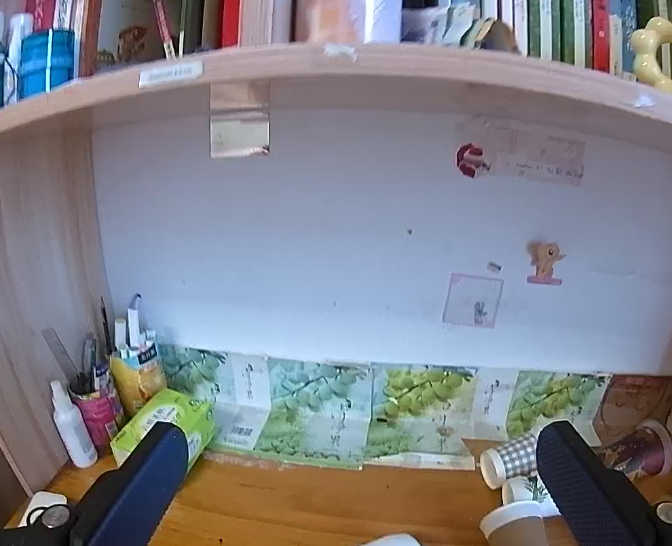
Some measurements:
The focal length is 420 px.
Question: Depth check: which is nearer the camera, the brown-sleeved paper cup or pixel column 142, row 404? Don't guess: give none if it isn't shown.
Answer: I'd say the brown-sleeved paper cup.

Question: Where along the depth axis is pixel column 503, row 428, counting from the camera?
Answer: The camera is 57.5 cm from pixel column 503, row 428.

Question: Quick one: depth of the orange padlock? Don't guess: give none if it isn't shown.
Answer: none

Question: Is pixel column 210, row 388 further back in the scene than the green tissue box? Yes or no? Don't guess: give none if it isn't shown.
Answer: Yes

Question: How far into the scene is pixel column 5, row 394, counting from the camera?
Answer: It's about 37.6 cm away.

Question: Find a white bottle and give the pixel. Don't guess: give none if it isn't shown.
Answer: column 72, row 426

